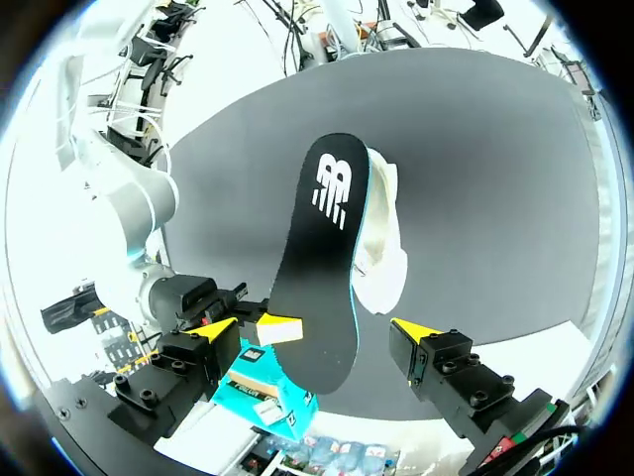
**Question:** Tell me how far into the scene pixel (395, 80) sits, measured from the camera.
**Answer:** 30.9 centimeters

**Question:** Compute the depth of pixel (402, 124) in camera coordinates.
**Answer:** 32.9 centimeters

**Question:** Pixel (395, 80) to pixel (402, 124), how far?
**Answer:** 10.7 centimeters

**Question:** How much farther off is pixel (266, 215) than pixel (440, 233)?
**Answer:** 13.7 centimeters

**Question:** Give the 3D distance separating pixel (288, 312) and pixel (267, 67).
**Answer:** 183.6 centimeters

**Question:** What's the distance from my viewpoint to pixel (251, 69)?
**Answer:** 127.1 centimeters

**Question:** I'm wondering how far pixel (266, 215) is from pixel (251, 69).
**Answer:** 168.3 centimeters

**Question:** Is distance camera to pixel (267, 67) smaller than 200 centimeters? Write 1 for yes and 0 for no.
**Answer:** 1

